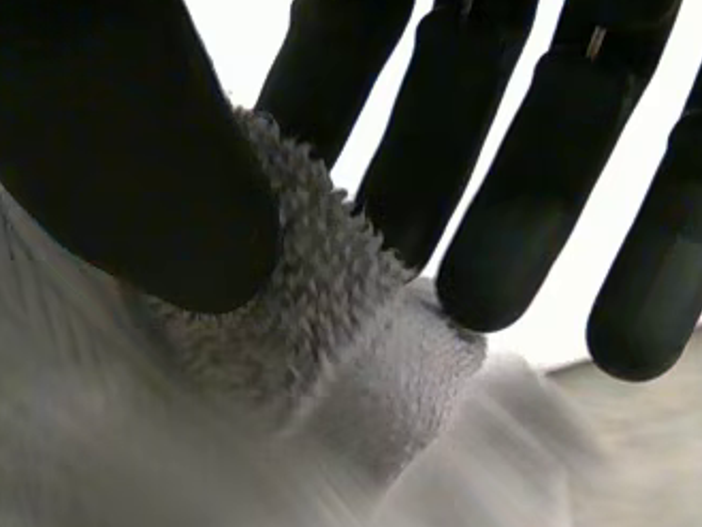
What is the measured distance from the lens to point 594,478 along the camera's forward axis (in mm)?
757

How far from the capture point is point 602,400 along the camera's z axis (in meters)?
0.822

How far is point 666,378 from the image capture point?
803 mm

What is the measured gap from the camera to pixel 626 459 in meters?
0.757

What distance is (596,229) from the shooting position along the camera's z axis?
0.769 meters
